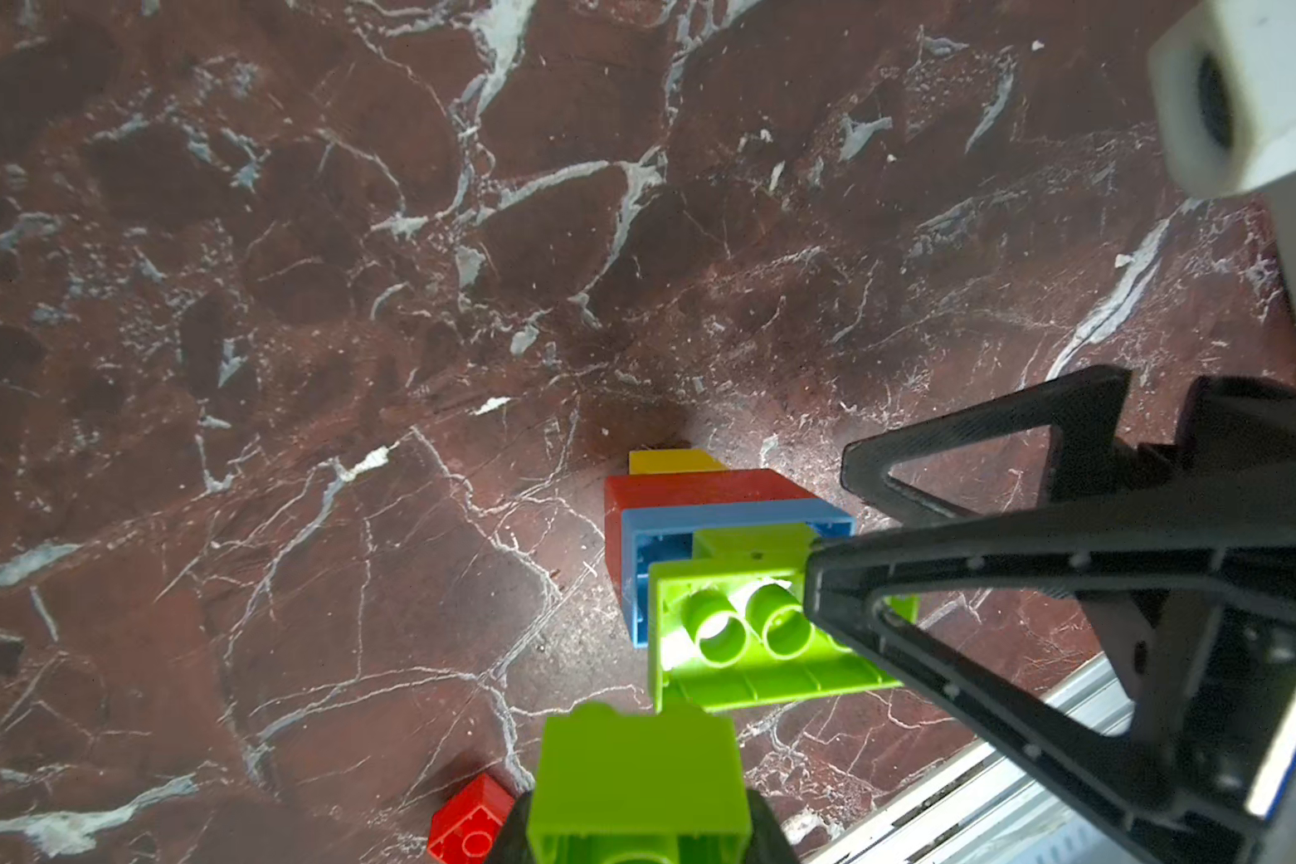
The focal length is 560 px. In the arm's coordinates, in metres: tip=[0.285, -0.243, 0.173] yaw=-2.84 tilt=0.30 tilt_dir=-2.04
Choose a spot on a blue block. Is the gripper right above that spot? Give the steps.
Blue block: pixel (659, 530)
Spot straight below the gripper: (640, 813)
Error right in the picture ≈ 0.018 m
Error up in the picture ≈ 0.028 m
Picture right, in the arm's axes = (cos(yaw), sin(yaw)) = (cos(-2.84), sin(-2.84)) = (-0.955, -0.297)
Picture up, in the arm's axes = (-sin(yaw), cos(yaw)) = (0.297, -0.955)
Move = error right * picture right + error up * picture up = 0.018 * (-0.955, -0.297) + 0.028 * (0.297, -0.955) = (-0.009, -0.032) m
New position = tip + move = (0.285, -0.243) + (-0.009, -0.032) = (0.276, -0.275) m
Length of the move = sqrt((-0.009)^2 + (-0.032)^2) = 0.033 m
Lined up (within 0.02 m)? 0.033 >= 0.02, so no
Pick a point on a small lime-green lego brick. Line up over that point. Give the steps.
Small lime-green lego brick: pixel (636, 811)
Spot straight below the gripper: (640, 813)
Error right in the picture ≈ -0.003 m
Error up in the picture ≈ 0.013 m
Picture right, in the arm's axes = (cos(yaw), sin(yaw)) = (cos(-2.84), sin(-2.84)) = (-0.955, -0.297)
Picture up, in the arm's axes = (-sin(yaw), cos(yaw)) = (0.297, -0.955)
Move = error right * picture right + error up * picture up = -0.003 * (-0.955, -0.297) + 0.013 * (0.297, -0.955) = (0.007, -0.012) m
New position = tip + move = (0.285, -0.243) + (0.007, -0.012) = (0.292, -0.255) m
Length of the move = sqrt(0.007^2 + (-0.012)^2) = 0.014 m
Lined up before moving (within 0.02 m)? 0.014 < 0.02, so yes
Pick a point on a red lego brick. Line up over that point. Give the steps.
Red lego brick: pixel (465, 827)
Spot straight below the gripper: (640, 813)
Error right in the picture ≈ -0.050 m
Error up in the picture ≈ -0.125 m
Picture right, in the arm's axes = (cos(yaw), sin(yaw)) = (cos(-2.84), sin(-2.84)) = (-0.955, -0.297)
Picture up, in the arm's axes = (-sin(yaw), cos(yaw)) = (0.297, -0.955)
Move = error right * picture right + error up * picture up = -0.050 * (-0.955, -0.297) + (-0.125) * (0.297, -0.955) = (0.011, 0.134) m
New position = tip + move = (0.285, -0.243) + (0.011, 0.134) = (0.296, -0.109) m
Length of the move = sqrt(0.011^2 + 0.134^2) = 0.134 m
Lined up before moving (within 0.02 m)? 0.134 >= 0.02, so no
